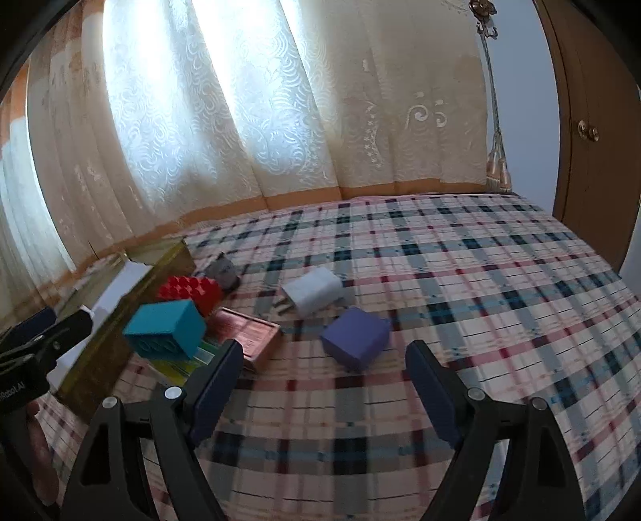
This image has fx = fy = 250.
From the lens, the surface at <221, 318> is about 21cm away.
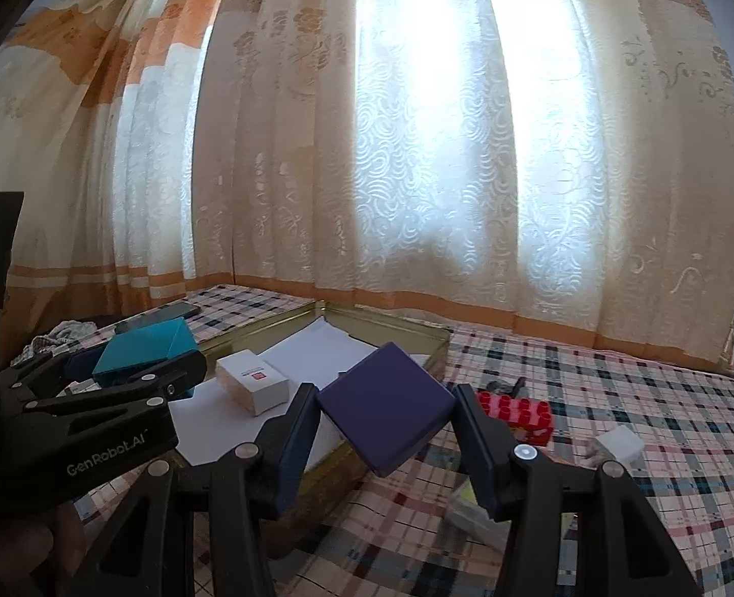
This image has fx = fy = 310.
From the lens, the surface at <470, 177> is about 42cm away.
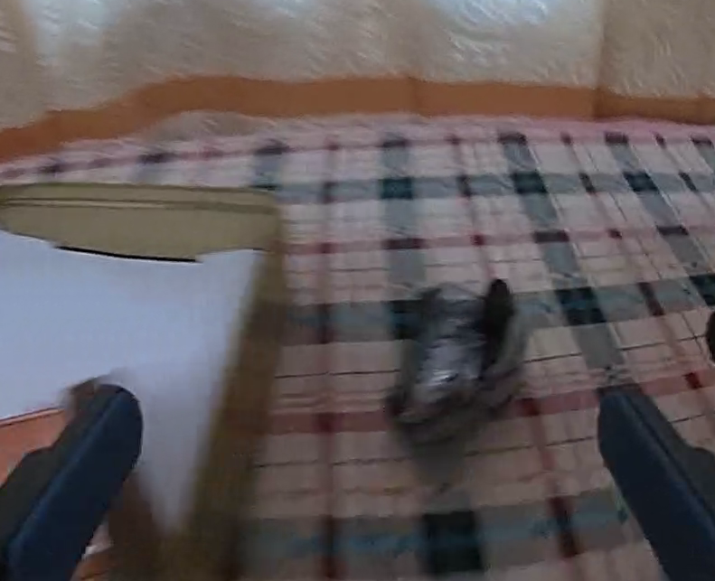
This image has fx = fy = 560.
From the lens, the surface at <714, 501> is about 7cm away.
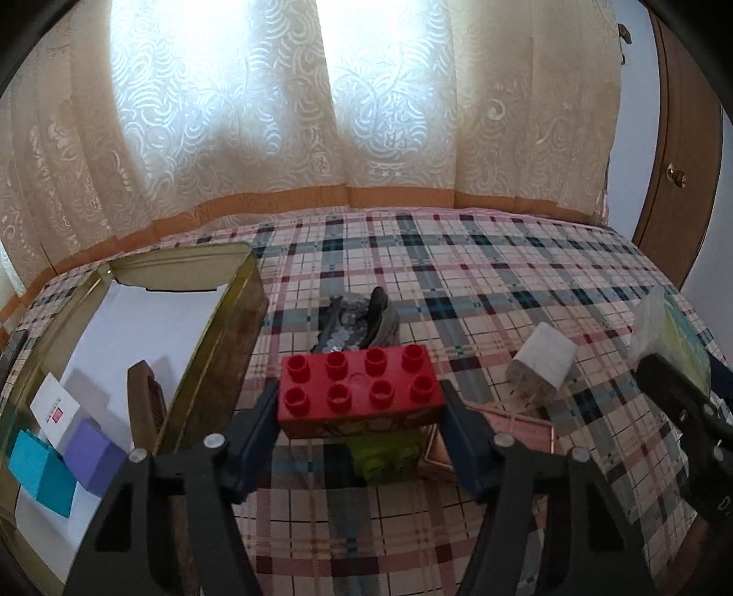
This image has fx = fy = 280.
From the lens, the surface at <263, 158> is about 29cm away.
